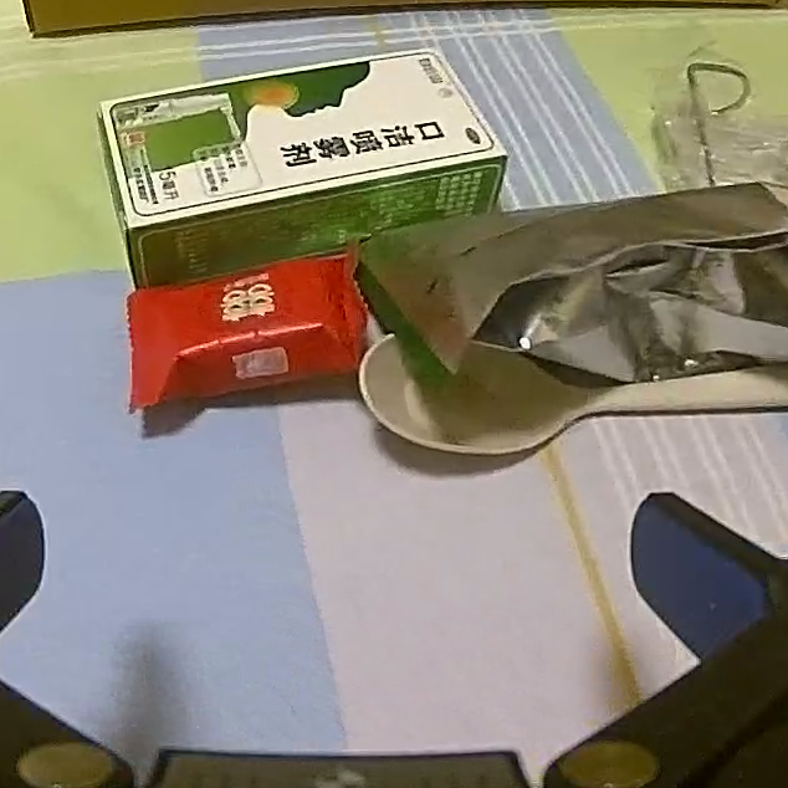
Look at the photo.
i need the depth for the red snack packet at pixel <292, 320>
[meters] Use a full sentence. Looking through the camera, the red snack packet at pixel <292, 320> is about 0.228 m away.
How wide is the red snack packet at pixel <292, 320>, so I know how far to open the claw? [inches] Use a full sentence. The real-world width of the red snack packet at pixel <292, 320> is close to 1.2 in.
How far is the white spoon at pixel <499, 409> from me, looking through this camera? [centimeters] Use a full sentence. The camera sees the white spoon at pixel <499, 409> at a depth of 23.6 cm.
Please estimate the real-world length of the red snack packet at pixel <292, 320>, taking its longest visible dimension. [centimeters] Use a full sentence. The longest measurement of the red snack packet at pixel <292, 320> is around 6.1 cm.
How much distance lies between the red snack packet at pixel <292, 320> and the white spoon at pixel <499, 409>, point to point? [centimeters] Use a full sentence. Measured point to point, the red snack packet at pixel <292, 320> and the white spoon at pixel <499, 409> are 5.8 cm apart.
